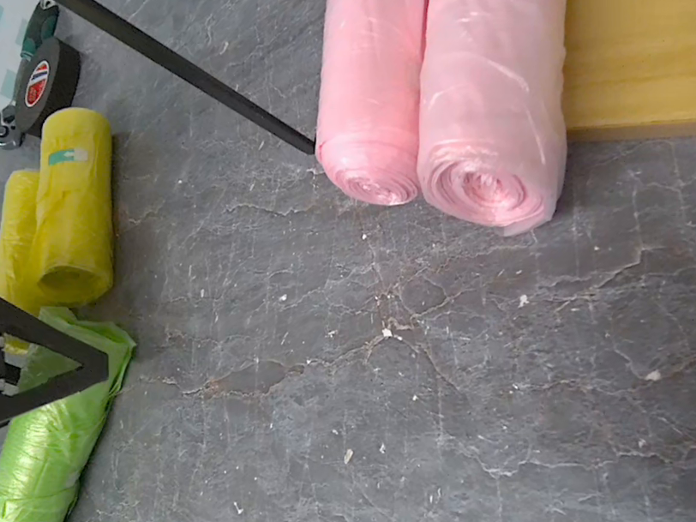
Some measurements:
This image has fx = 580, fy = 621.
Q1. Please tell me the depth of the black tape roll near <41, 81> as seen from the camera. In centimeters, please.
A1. Roughly 56.8 centimetres from the viewpoint.

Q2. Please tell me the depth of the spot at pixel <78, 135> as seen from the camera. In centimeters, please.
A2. Roughly 44.3 centimetres from the viewpoint.

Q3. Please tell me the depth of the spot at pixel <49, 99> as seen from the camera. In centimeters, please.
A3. Roughly 54.1 centimetres from the viewpoint.

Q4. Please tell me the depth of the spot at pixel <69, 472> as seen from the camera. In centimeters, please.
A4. Roughly 37.2 centimetres from the viewpoint.

